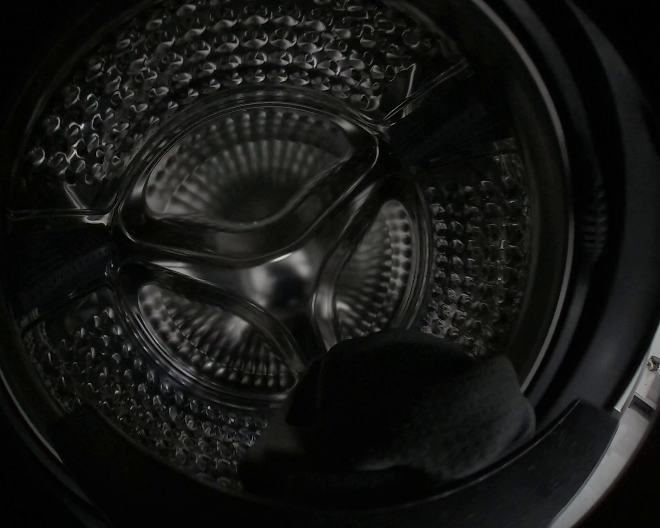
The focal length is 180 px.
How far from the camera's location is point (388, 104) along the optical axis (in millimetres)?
203

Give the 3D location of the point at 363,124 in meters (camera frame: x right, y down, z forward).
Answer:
(0.051, -0.208, 0.224)

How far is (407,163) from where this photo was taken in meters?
0.234

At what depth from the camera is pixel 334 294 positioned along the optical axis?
0.236 metres

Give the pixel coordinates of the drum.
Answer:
[240,205]

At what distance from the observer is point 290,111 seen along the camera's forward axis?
0.201 m

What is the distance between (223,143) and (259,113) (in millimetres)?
63

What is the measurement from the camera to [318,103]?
8.03 inches

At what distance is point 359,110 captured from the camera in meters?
0.213

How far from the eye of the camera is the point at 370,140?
231 mm

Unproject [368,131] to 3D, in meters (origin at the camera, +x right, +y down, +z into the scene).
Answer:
(0.058, -0.198, 0.228)

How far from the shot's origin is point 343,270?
0.793 ft
